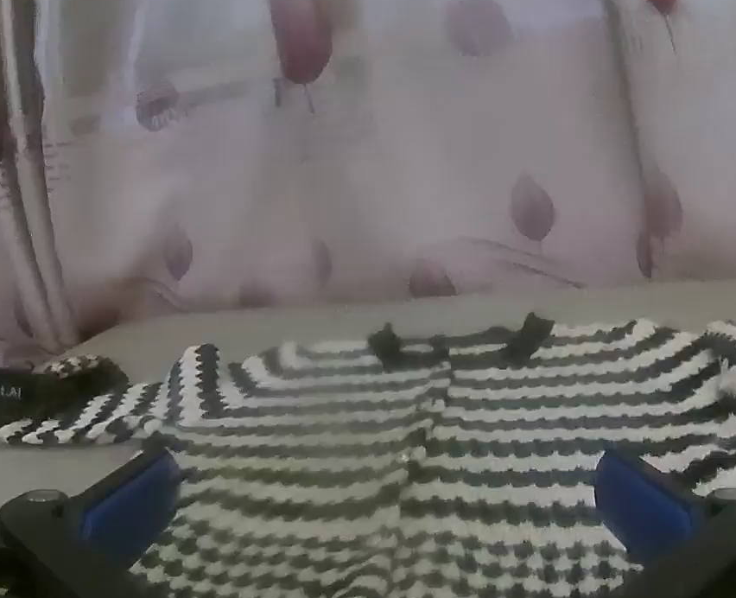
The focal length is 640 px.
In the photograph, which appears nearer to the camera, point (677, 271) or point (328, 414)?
point (328, 414)

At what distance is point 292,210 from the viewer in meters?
0.831

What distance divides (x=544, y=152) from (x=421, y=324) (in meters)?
0.250

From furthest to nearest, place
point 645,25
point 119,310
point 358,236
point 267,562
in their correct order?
point 119,310
point 358,236
point 645,25
point 267,562

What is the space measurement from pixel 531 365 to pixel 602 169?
0.309 metres

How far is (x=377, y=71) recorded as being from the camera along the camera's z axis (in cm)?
72.4

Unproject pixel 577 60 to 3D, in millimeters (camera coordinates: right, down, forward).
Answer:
(240, -276, 690)

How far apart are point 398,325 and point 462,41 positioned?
0.339 m

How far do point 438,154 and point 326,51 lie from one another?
0.591ft

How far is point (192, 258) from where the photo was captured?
923mm

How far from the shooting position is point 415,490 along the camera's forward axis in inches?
15.36

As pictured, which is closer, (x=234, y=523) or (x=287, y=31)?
(x=234, y=523)

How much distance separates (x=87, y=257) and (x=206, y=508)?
2.098ft

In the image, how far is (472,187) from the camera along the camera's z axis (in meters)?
0.769

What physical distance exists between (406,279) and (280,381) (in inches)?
10.21

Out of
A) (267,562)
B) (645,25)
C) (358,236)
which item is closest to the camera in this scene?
(267,562)

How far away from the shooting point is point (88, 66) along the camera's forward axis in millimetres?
831

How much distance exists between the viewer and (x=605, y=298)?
0.724 meters

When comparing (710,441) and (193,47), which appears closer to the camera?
(710,441)

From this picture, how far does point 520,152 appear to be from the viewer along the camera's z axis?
742mm

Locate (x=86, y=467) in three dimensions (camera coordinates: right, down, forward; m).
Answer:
(-0.235, 0.139, 0.496)

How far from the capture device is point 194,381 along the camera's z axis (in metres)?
0.639

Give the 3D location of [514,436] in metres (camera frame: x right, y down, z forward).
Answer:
(0.099, 0.094, 0.430)
